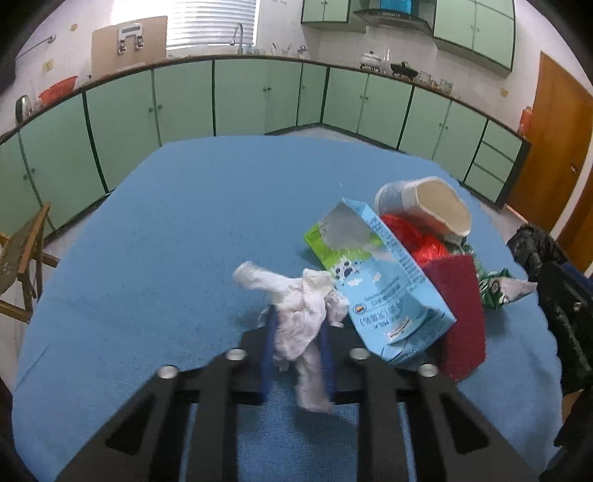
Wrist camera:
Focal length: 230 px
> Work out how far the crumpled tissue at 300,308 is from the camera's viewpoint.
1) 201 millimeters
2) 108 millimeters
2
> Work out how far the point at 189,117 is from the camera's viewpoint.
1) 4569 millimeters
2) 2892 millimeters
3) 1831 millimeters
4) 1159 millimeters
4
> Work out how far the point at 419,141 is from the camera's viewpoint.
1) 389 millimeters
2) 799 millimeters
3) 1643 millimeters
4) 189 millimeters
3
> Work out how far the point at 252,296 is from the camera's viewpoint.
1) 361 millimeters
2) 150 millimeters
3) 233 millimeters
2
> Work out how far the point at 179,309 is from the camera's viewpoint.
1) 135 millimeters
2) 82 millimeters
1
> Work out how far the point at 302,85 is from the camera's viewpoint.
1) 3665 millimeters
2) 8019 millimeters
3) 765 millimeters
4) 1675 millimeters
4
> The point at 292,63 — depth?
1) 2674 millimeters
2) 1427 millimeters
2
